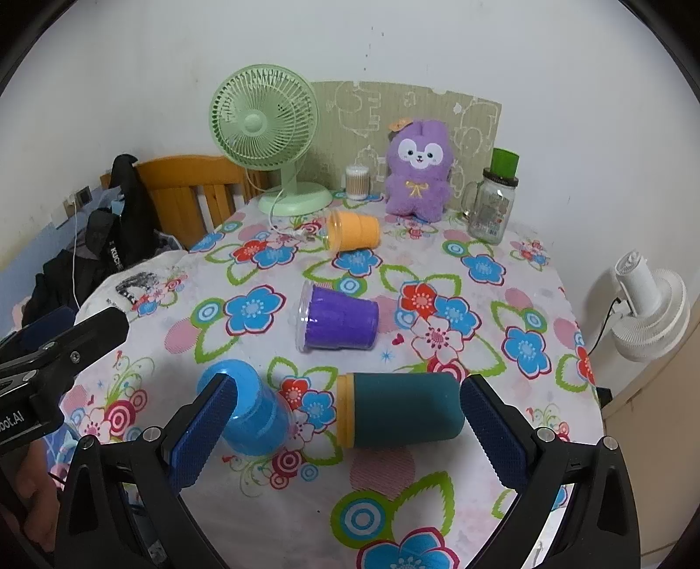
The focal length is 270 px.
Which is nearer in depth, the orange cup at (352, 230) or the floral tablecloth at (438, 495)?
Looks like the floral tablecloth.

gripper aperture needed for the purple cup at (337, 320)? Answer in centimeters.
8.1 cm

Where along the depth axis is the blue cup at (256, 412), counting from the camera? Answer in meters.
Around 0.175 m.

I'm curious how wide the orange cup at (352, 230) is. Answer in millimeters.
Maybe 61 mm.

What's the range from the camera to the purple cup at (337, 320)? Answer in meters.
Roughly 0.262 m from the viewpoint.

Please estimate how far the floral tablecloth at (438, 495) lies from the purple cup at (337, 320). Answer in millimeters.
I'd say 194 mm.

